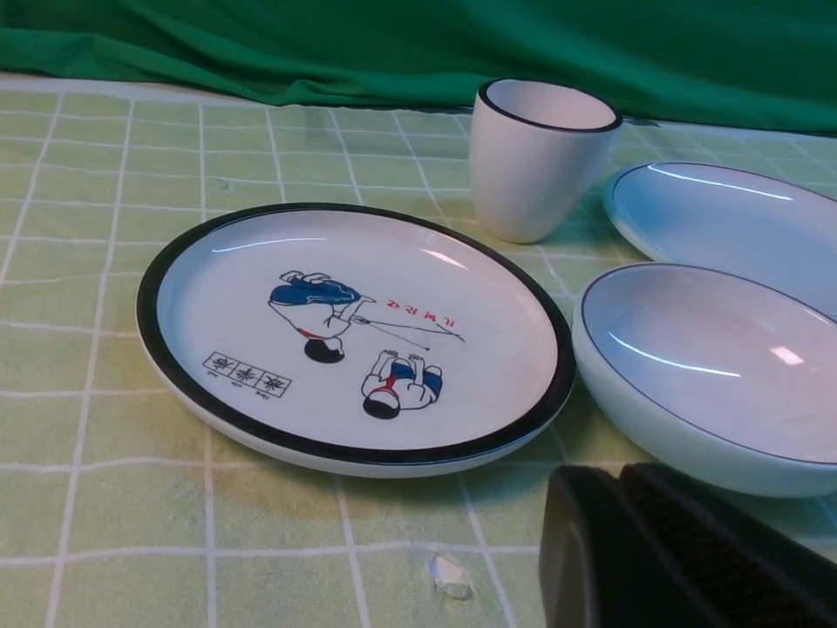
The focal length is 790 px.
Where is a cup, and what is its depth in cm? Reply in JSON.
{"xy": [545, 129], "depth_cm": 39.4}
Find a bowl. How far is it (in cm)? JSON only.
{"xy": [723, 369], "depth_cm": 36.5}
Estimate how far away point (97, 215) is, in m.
0.426
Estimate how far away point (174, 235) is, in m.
0.417
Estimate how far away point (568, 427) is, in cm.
32.9
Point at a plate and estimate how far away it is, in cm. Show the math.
Pixel: (359, 343)
Opposite edges: (136, 313), (574, 368)
Size in the image = sqrt((574 - 136)^2 + (368 - 313)^2) = 441 px
Actual size: about 18.2 cm
Depth = focal length * actual size / size in the image = 790 * 18.2 / 441 = 32.6 cm
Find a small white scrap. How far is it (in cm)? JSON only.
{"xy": [444, 568], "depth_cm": 26.4}
